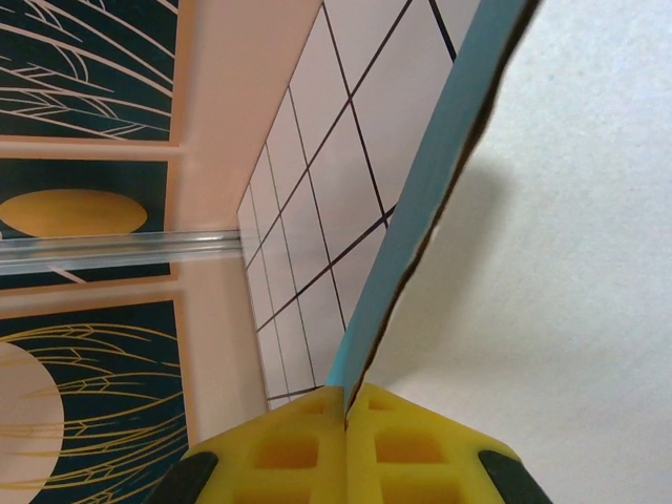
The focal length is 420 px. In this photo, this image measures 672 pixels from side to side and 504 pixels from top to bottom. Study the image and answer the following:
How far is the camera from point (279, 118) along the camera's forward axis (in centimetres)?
46.1

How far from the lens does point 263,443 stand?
6.9cm

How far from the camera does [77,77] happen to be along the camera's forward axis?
14.28 inches

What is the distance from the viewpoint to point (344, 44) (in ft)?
1.034

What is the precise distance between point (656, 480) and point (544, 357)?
5.6 centimetres

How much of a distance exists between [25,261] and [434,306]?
68.8cm

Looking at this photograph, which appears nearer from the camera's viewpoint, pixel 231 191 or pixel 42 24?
pixel 42 24

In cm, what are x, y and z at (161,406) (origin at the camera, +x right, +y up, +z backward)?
(-27.1, -23.4, -63.9)

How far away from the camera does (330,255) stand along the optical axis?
0.371 metres

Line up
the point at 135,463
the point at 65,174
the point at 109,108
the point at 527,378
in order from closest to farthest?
1. the point at 527,378
2. the point at 109,108
3. the point at 65,174
4. the point at 135,463

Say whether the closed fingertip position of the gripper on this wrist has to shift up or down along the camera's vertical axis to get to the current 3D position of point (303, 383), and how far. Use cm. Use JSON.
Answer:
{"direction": "down", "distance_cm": 10.8}

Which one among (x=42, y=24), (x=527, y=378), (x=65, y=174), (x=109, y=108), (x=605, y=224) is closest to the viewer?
(x=605, y=224)

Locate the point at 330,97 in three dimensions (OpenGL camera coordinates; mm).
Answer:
(-5, 133, -345)

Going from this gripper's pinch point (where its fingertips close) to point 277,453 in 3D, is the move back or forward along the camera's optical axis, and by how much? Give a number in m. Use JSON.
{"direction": "back", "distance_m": 0.022}

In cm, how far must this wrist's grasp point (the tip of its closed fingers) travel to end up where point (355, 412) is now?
1.8

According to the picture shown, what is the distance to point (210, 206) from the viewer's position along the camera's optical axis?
646 mm

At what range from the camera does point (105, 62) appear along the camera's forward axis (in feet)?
1.165

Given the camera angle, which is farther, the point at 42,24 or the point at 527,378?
the point at 42,24

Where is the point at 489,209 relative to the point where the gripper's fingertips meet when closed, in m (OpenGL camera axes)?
(0.048, 0.050, -0.041)

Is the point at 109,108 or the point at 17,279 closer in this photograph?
the point at 109,108

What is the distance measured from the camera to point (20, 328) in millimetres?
605

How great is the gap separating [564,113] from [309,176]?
29.4 centimetres

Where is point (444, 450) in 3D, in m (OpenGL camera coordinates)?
(0.017, -0.030, -0.064)

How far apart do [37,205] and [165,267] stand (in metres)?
0.219

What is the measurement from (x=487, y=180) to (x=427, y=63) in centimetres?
13.2

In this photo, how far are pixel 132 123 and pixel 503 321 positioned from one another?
1.410 feet

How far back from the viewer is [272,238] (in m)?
0.524
